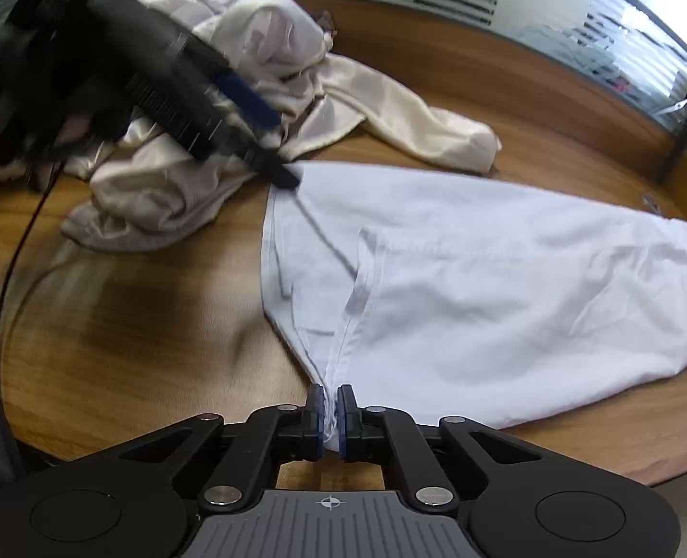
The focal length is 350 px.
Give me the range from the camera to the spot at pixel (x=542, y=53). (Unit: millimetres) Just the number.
461
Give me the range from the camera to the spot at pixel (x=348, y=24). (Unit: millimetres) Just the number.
464
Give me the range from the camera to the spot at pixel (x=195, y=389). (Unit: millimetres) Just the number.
168
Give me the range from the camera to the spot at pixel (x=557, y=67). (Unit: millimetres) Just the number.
468
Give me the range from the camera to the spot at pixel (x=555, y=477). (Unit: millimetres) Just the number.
53
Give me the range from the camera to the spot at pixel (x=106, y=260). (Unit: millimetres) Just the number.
212
